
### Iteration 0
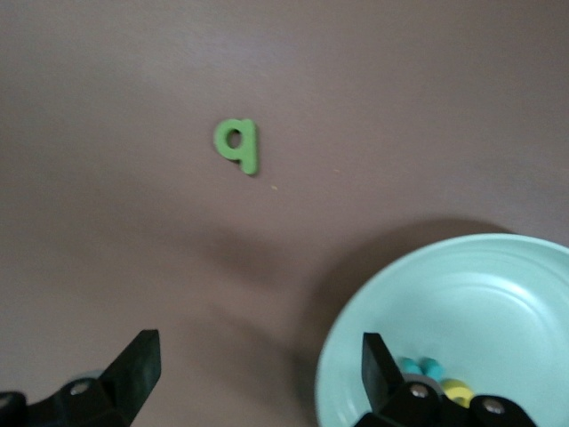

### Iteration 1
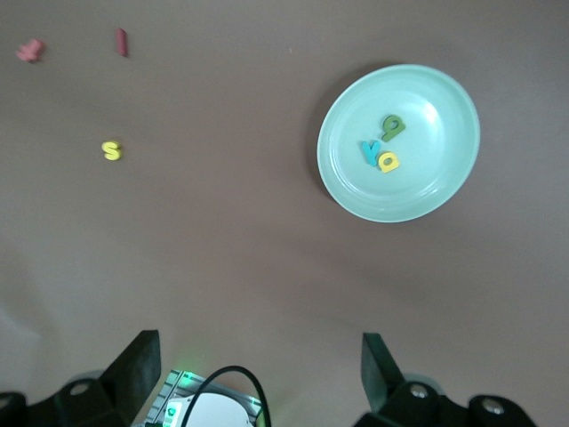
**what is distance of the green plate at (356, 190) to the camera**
approximately 470 mm

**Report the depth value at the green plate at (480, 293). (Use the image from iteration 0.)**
approximately 215 mm

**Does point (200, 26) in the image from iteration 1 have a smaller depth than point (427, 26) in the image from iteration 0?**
no

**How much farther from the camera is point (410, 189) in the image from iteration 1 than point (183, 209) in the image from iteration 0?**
247 mm

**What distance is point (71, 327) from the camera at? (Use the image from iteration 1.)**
approximately 609 mm

